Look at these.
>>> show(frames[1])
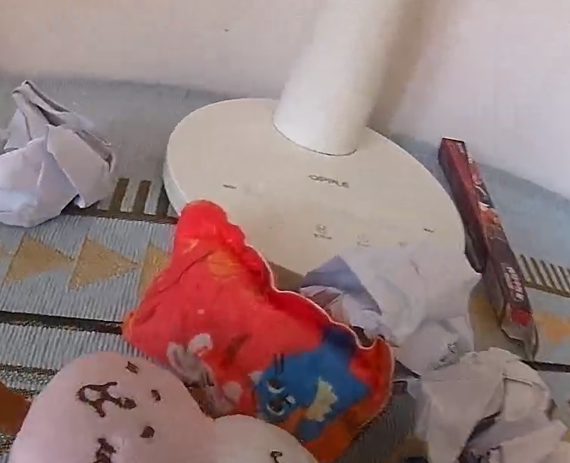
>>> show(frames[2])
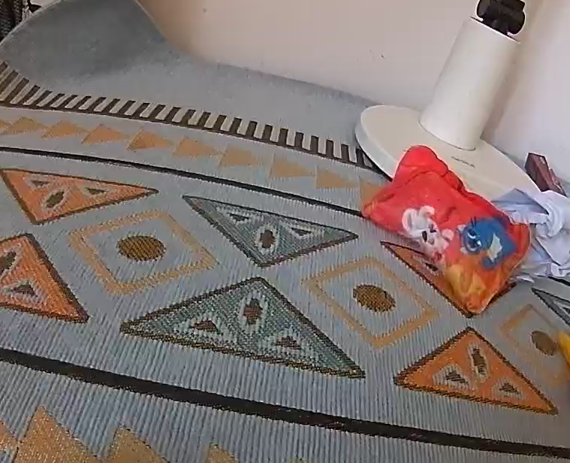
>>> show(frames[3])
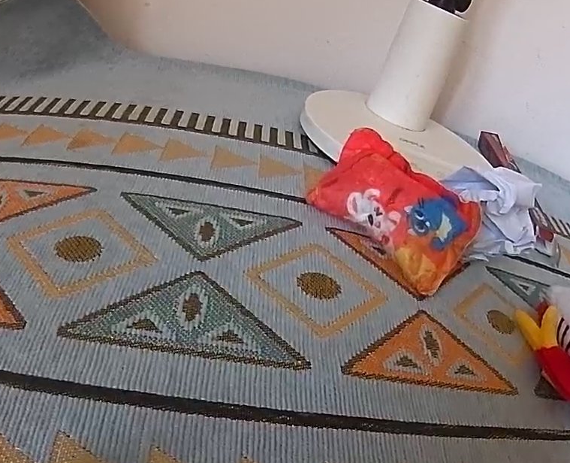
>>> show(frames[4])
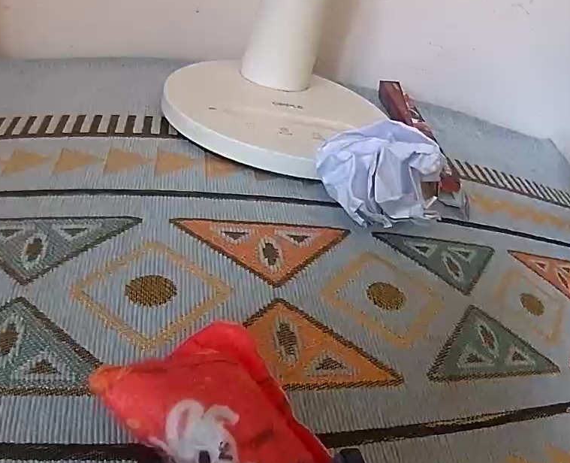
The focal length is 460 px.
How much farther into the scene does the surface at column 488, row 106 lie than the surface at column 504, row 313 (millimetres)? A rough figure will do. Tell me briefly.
225 millimetres, approximately.
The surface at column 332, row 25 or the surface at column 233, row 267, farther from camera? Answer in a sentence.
It would be the surface at column 332, row 25.
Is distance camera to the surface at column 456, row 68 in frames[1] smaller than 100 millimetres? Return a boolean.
False
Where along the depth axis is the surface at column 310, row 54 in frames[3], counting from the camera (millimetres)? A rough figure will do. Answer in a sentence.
Its depth is about 384 millimetres.
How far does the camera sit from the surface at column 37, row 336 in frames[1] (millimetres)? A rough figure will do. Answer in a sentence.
It's roughly 136 millimetres from the lens.
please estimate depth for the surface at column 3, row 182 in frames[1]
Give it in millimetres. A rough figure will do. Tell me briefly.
144 millimetres from the camera.
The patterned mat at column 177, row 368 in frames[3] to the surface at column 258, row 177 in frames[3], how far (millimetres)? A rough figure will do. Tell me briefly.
About 133 millimetres.
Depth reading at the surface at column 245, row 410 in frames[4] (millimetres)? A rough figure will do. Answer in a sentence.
It's about 103 millimetres away.
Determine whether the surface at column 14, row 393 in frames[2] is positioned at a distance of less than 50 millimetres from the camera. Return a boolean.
False
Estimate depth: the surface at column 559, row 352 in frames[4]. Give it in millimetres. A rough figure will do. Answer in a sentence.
It's 205 millimetres away.
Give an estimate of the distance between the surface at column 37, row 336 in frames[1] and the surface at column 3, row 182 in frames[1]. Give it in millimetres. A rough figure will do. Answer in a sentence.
The distance is about 58 millimetres.
